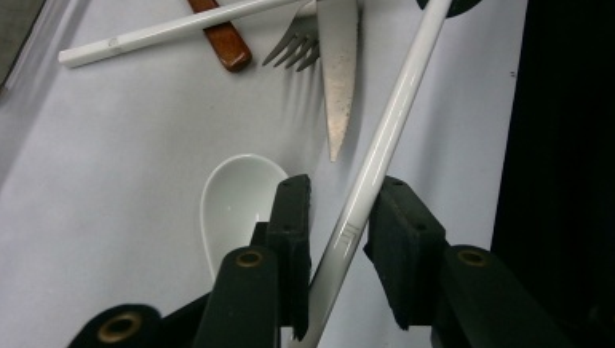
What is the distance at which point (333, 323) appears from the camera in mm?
148

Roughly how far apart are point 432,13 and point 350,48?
0.065 meters

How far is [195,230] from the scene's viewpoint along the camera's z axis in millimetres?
163

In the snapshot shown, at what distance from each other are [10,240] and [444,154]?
21.4 cm

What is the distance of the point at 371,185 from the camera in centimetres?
8.3

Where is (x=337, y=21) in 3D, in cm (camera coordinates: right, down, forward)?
(1.5, -7.5, 17.1)

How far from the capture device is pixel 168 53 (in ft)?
0.617

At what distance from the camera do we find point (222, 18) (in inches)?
7.08

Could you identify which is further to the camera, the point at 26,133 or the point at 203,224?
the point at 26,133

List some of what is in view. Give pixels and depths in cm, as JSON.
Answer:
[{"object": "knife", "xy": [337, 63], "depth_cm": 16.2}, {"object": "white ceramic spoon", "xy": [237, 198], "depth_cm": 15.0}]

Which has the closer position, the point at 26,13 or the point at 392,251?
the point at 392,251

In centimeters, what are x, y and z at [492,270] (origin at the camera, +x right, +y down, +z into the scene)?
(3.5, 1.8, 6.5)

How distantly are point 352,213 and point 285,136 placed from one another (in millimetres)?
96

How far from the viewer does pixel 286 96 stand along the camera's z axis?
0.176 meters

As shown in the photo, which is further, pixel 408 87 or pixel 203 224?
pixel 203 224

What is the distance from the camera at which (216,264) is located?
14.8 cm

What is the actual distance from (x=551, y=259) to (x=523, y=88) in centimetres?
8.4

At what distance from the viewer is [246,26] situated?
0.617 feet
